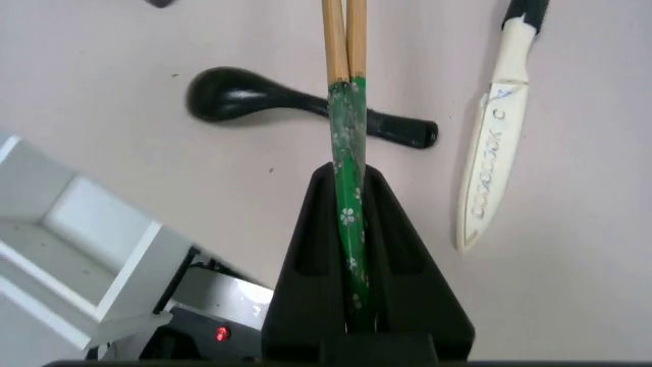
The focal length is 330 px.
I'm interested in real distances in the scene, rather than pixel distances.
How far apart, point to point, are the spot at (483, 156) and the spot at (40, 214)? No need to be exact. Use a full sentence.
distance from the spot at (483, 156) to the spot at (40, 214) is roughly 81 cm
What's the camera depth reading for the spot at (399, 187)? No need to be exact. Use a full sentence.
From the viewpoint of this photo, the spot at (399, 187) is 21 cm away.
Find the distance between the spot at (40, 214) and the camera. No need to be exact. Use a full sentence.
The distance from the camera to the spot at (40, 214) is 66 cm.
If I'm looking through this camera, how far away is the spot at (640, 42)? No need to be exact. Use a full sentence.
The camera's distance to the spot at (640, 42) comes out to 23 cm.
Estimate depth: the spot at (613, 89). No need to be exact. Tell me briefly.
The depth of the spot at (613, 89) is 22 cm.
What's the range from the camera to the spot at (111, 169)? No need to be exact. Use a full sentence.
From the lens, the spot at (111, 169) is about 23 cm away.
